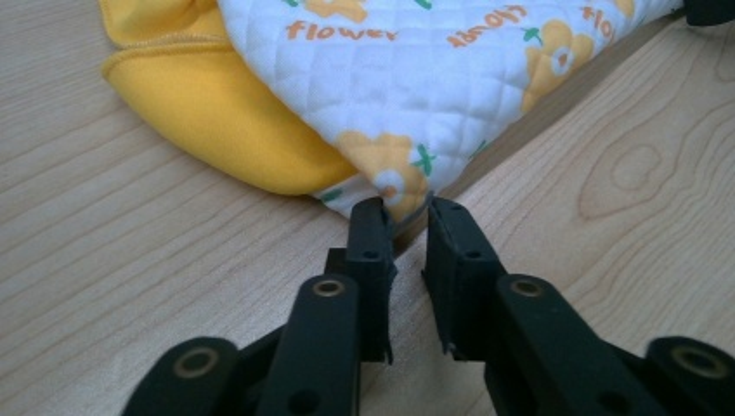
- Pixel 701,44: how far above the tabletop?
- 0.0 inches
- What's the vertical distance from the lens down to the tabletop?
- 4.3 inches
